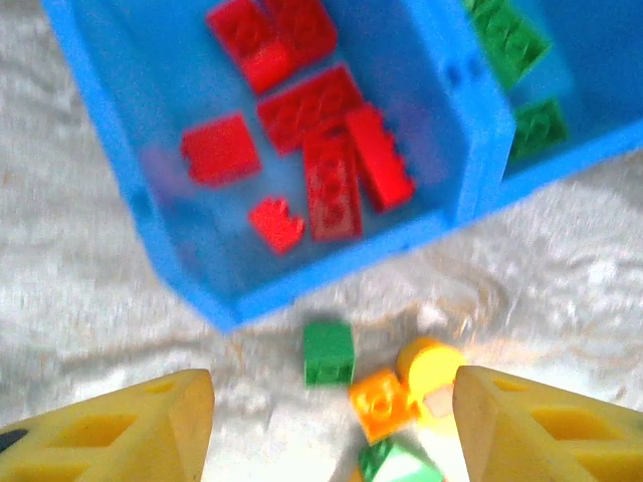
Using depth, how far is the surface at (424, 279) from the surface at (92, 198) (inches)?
9.2 in

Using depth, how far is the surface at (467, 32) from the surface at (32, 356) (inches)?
12.4 in

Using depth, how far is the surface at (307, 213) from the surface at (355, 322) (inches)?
3.2 in

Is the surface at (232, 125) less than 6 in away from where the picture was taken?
No

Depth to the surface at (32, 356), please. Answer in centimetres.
25.6 cm

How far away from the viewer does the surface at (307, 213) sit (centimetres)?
26.6 cm

